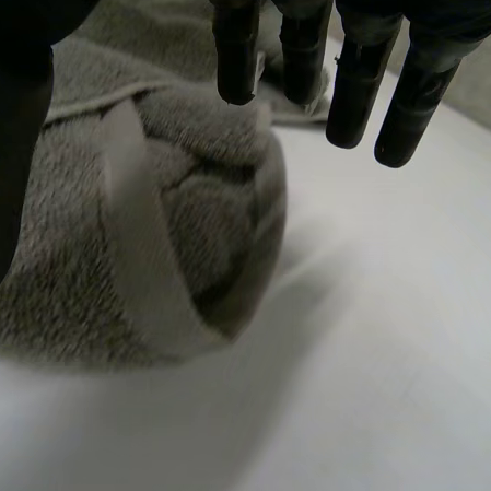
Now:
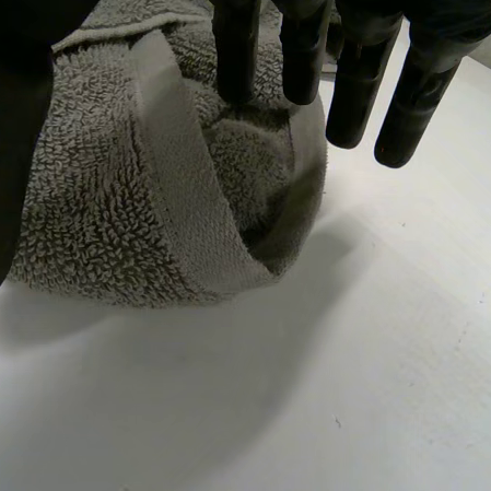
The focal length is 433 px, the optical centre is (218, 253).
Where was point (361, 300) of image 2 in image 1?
[330, 351]
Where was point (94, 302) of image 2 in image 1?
[68, 366]
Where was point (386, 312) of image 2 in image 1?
[355, 362]
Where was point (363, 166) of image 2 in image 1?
[333, 213]
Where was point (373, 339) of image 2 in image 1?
[342, 391]
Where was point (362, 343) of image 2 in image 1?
[331, 396]
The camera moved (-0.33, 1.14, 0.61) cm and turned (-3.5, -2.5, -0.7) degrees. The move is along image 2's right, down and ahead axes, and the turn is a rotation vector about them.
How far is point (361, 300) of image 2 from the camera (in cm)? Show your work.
Match in image 1: (330, 351)
Lens distortion: small
Corrected for the turn = (330, 351) rotated by (3.5, 2.5, 0.7) degrees = (348, 326)
Shift in y = 326 − 300 = 26 px
Pixels from centre = 326 − 253 = 73 px
Depth = (focal length × move down − pixels from centre × move ahead) / shift = (433 × 1.14 − 73 × 0.61) / 26 = (493.62 − 44.53) / 26 = 449.09 / 26 = 17.3 cm
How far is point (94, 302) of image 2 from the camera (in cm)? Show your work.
Match in image 1: (68, 366)
Lens distortion: small
Corrected for the turn = (68, 366) rotated by (3.5, 2.5, 0.7) degrees = (90, 335)
Shift in y = 335 − 302 = 33 px
Pixels from centre = 335 − 253 = 82 px
Depth = (focal length × move down − pixels from centre × move ahead) / shift = (433 × 1.14 − 82 × 0.61) / 33 = (493.62 − 50.02) / 33 = 443.6 / 33 = 13.4 cm
